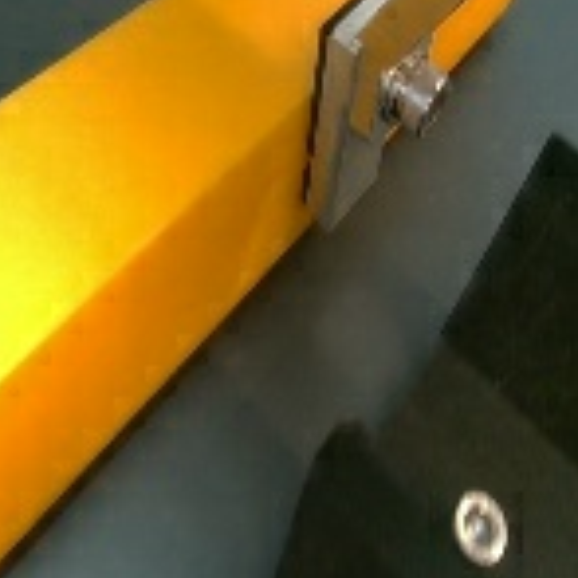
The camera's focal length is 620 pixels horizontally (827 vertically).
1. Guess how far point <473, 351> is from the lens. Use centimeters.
13.8
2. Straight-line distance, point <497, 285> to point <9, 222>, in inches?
3.8
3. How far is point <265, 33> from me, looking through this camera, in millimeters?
123
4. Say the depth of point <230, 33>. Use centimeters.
12.2
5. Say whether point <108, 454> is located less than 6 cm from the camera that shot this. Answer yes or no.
no
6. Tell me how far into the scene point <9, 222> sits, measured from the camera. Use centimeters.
9.3
